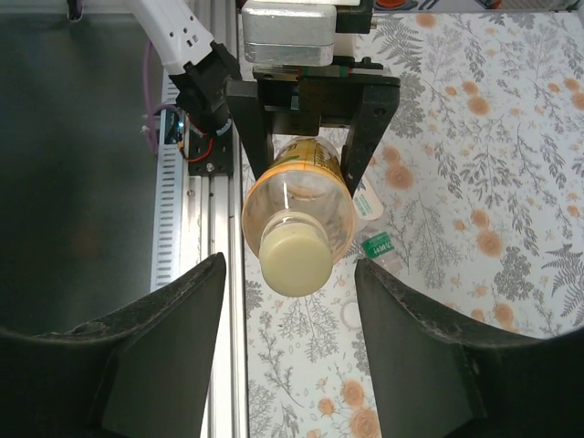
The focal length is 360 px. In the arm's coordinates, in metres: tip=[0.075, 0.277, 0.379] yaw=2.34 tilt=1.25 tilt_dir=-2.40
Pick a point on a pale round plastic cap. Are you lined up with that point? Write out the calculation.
Pale round plastic cap: pixel (297, 264)
Going straight down, the gripper lands at: (289, 263)
Error right in the image ~ 0.003 m
Error up in the image ~ -0.001 m
Image right, in the arm's axes = (cos(yaw), sin(yaw)) = (cos(2.34), sin(2.34)) = (-0.696, 0.718)
Image up, in the arm's axes = (-sin(yaw), cos(yaw)) = (-0.718, -0.696)
Move = error right * image right + error up * image up = 0.003 * (-0.696, 0.718) + (-0.001) * (-0.718, -0.696) = (-0.001, 0.003) m
Goal = tip + move = (0.075, 0.277) + (-0.001, 0.003) = (0.074, 0.280) m
Distance to move = sqrt((-0.001)**2 + 0.003**2) = 0.003 m
Lined up (within 0.02 m)? 0.003 < 0.02, so yes
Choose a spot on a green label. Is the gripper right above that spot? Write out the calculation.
Green label: pixel (378, 245)
Going straight down, the gripper lands at: (289, 263)
Error right in the image ~ 0.140 m
Error up in the image ~ 0.111 m
Image right, in the arm's axes = (cos(yaw), sin(yaw)) = (cos(2.34), sin(2.34)) = (-0.696, 0.718)
Image up, in the arm's axes = (-sin(yaw), cos(yaw)) = (-0.718, -0.696)
Move = error right * image right + error up * image up = 0.140 * (-0.696, 0.718) + 0.111 * (-0.718, -0.696) = (-0.177, 0.023) m
Goal = tip + move = (0.075, 0.277) + (-0.177, 0.023) = (-0.102, 0.300) m
Distance to move = sqrt((-0.177)**2 + 0.023**2) = 0.178 m
Lined up (within 0.02 m)? 0.178 >= 0.02, so no
